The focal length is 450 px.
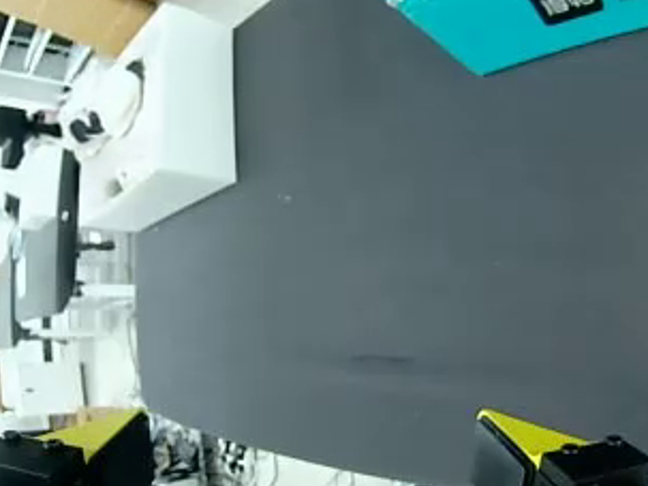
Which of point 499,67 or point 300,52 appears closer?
point 499,67

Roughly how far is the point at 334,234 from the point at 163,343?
1.570ft

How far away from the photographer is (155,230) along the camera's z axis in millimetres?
881

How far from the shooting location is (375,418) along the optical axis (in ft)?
1.57

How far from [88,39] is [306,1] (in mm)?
3638

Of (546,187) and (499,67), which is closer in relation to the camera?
(546,187)

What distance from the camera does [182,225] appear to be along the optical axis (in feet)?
2.63

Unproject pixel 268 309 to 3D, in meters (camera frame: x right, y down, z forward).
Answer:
(-0.077, 0.091, 0.615)

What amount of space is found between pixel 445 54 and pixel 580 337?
31.9 centimetres

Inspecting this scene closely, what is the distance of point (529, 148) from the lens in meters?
0.39

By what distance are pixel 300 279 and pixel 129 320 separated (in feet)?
8.65

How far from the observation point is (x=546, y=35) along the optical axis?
338 mm

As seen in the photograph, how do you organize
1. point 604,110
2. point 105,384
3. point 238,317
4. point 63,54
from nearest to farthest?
point 604,110, point 238,317, point 105,384, point 63,54

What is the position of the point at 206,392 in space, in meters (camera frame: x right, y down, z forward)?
(-0.197, 0.250, 0.713)

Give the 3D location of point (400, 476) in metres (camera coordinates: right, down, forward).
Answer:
(0.086, 0.256, 0.447)

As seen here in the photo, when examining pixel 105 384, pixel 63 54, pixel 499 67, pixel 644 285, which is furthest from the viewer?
pixel 63 54

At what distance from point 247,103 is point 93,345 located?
3.37 m

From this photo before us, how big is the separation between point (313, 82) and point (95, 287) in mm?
1477

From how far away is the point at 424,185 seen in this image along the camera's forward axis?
1.519 ft

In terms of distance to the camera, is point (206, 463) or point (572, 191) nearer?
point (572, 191)

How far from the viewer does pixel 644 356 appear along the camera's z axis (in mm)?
296

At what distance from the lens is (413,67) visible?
1.579 ft

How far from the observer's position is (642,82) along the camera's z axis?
12.11 inches
